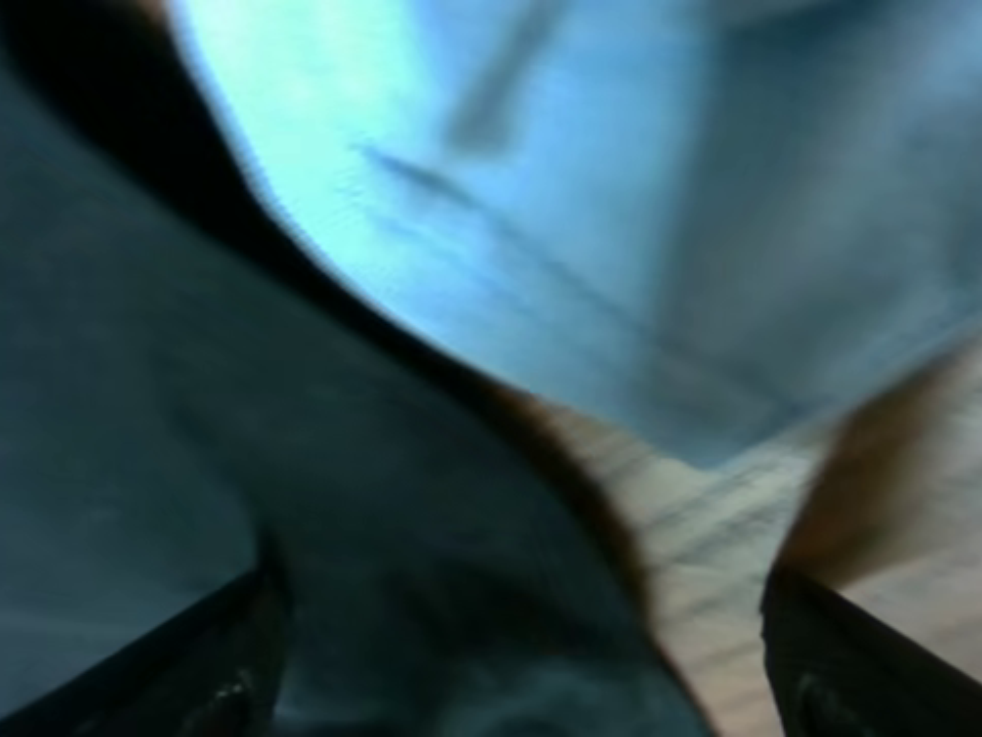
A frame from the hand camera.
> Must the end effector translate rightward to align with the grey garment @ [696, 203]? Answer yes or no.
Yes.
